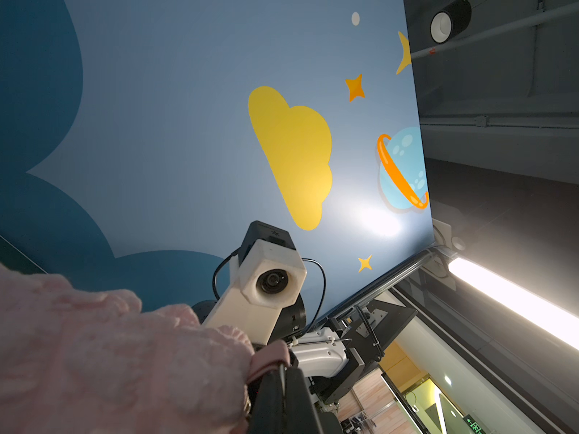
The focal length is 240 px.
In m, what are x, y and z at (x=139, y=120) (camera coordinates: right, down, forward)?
(-0.285, -0.170, 0.475)

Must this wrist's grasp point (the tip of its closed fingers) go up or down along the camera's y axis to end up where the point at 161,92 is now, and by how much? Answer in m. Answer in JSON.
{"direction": "up", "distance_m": 0.274}

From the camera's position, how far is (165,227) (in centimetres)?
55.3

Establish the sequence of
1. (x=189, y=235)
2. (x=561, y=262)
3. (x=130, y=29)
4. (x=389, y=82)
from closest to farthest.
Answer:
(x=130, y=29) < (x=189, y=235) < (x=389, y=82) < (x=561, y=262)

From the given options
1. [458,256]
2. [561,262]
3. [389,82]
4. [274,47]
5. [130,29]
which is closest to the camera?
[130,29]

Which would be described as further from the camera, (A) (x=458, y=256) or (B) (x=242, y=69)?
(A) (x=458, y=256)

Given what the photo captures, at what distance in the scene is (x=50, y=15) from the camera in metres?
0.394

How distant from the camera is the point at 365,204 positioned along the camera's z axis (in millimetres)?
705

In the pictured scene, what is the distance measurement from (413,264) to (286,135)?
577 millimetres

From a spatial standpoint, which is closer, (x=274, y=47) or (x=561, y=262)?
(x=274, y=47)

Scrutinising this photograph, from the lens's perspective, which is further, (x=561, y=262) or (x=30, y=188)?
(x=561, y=262)

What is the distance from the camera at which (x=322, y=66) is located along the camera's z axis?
0.558 metres

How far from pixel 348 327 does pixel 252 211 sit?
0.459m

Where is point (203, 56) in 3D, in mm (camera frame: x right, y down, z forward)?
(-163, -280, 478)

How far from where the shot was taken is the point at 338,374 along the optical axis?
1.404 feet

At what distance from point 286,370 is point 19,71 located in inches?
23.26

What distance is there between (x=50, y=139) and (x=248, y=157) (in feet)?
1.151

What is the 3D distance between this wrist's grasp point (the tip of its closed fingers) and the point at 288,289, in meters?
0.062

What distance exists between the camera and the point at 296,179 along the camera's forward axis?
617 mm

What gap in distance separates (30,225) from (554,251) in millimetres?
2737

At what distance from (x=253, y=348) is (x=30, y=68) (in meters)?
0.547

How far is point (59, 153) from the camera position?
44.8cm

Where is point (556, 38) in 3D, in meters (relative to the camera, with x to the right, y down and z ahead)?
(1.565, -0.975, 1.523)

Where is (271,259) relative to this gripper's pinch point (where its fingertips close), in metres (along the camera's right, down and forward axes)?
(-0.010, -0.033, 0.053)

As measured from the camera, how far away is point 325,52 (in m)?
0.553

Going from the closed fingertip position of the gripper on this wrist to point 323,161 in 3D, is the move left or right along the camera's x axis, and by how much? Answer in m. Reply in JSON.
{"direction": "right", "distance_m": 0.087}

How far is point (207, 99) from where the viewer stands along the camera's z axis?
50.3 centimetres
